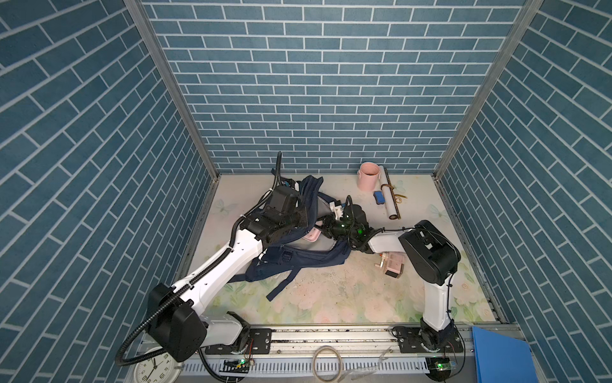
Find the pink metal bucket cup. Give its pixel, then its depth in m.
(368, 175), 1.084 m
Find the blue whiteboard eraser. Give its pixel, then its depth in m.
(380, 199), 1.122 m
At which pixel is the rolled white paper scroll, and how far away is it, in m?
(391, 205), 1.078 m
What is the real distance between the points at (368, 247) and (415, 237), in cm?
20.9
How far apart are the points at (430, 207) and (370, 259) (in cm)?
41.6
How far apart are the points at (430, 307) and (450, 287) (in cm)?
9.7
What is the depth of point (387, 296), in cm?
85.1
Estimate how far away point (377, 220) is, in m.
1.064
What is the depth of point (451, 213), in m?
1.147
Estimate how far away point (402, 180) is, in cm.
122.8
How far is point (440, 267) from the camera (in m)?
0.524
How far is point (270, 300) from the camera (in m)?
0.835
